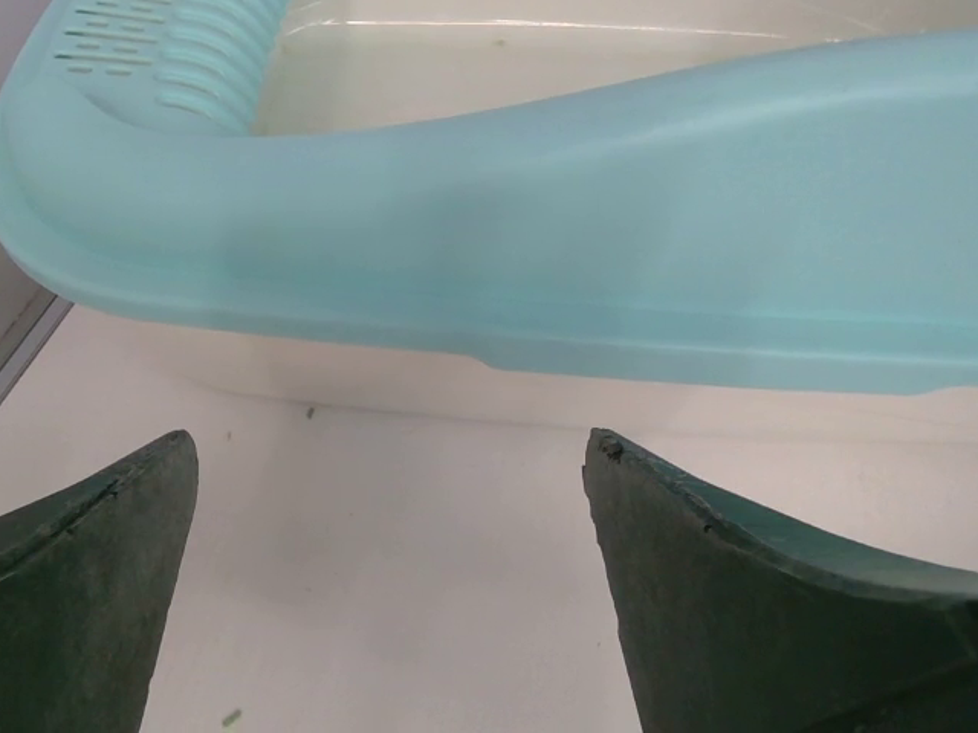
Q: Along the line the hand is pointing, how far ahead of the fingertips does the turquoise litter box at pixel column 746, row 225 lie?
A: 0.043 meters.
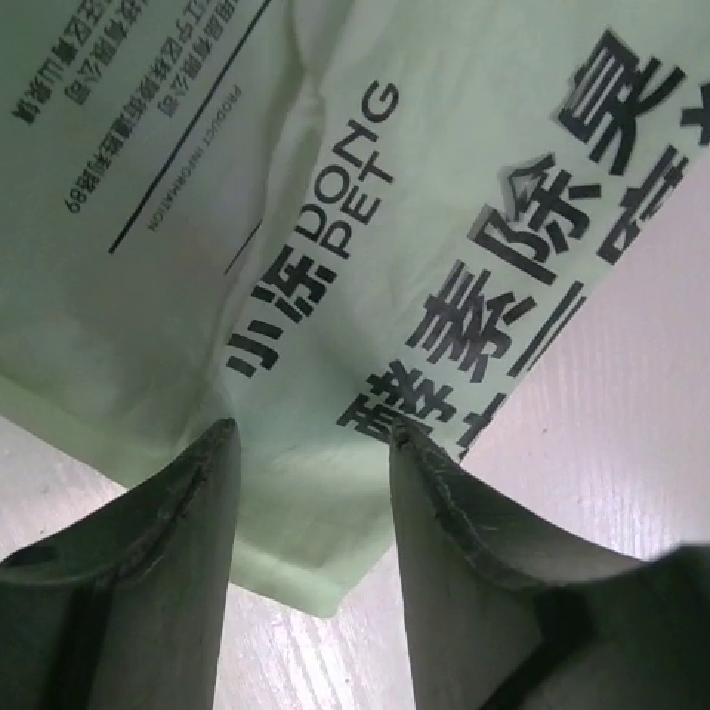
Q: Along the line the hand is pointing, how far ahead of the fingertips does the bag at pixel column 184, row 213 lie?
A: 0.020 meters.
